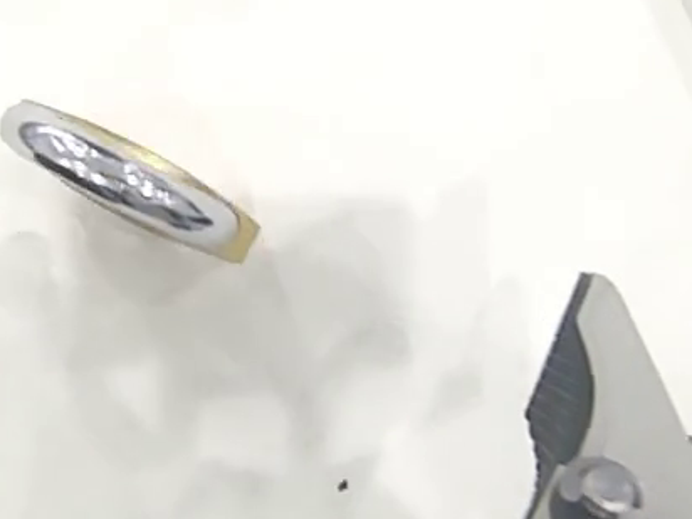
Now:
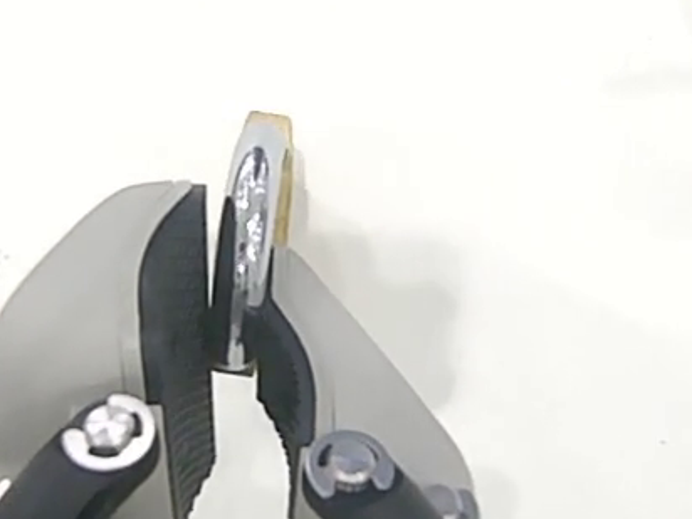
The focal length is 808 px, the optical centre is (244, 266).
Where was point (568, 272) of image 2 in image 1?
[492, 148]
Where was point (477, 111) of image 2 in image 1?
out of view
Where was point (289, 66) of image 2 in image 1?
out of view
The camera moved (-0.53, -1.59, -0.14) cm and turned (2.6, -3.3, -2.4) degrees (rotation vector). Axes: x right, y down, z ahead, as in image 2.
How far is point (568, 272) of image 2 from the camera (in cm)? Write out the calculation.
In image 1: (492, 148)
Lens distortion: small
Without the rotation = (492, 148) rotated by (-2.6, 3.3, 2.4) degrees = (546, 195)
Disparity in y = 195 - 272 = -77 px
Pixels from centre = 195 - 266 = -71 px
Depth = (focal length * move down - pixels from centre * move ahead) / disparity = (808 * (-1.59) - (-71) * (-0.14)) / (-77) = (-1284.72 - 9.94) / (-77) = -1294.66 / (-77) = 16.8 cm
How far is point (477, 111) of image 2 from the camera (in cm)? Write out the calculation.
In image 1: out of view, so can't triangulate
Depth by eye ~ 16.6 cm
